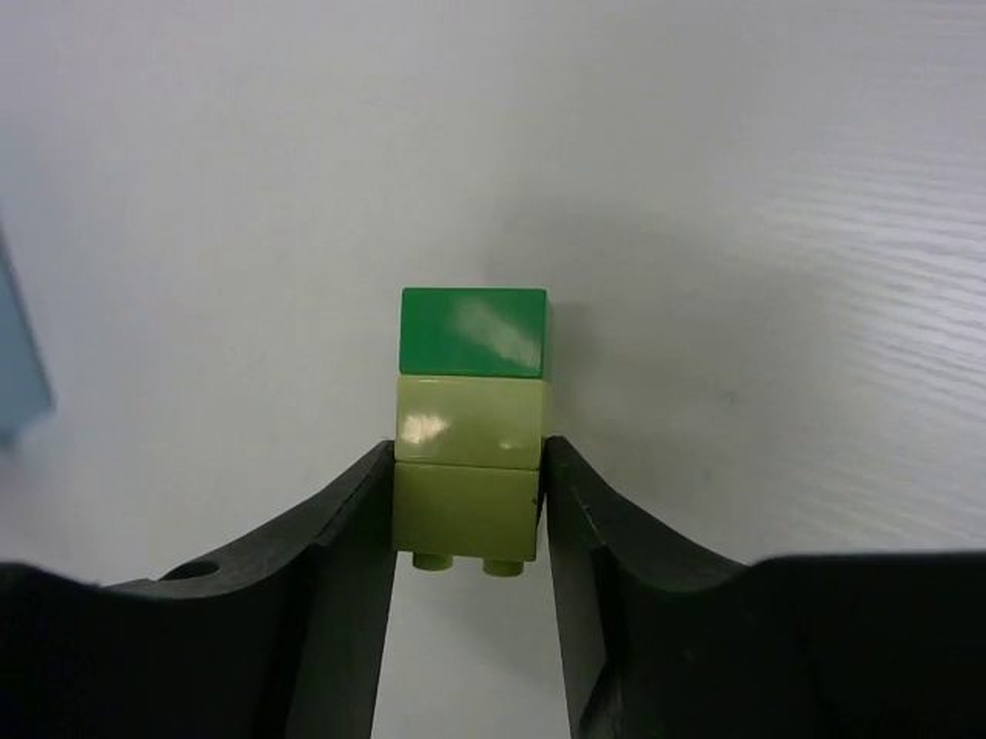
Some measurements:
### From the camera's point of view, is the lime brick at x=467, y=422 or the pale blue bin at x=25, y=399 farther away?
pale blue bin

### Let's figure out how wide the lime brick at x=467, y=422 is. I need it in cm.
1.9

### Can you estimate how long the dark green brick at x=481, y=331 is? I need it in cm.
3.2

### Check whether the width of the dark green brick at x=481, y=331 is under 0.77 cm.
no

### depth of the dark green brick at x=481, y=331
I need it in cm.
13.2

